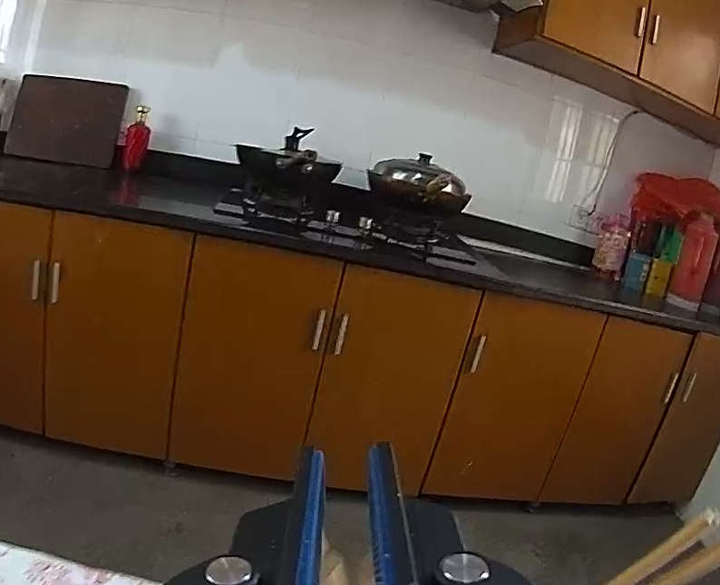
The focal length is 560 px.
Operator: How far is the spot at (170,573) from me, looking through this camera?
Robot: approximately 1.11 m
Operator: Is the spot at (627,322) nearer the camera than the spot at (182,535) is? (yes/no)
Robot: no
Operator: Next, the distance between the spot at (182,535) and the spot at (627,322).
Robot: approximately 1.36 m
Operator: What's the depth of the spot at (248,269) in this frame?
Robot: approximately 1.32 m
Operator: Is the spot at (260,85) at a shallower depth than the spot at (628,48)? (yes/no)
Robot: no
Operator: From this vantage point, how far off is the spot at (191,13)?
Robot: approximately 1.63 m
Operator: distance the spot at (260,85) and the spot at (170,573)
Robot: approximately 1.46 m
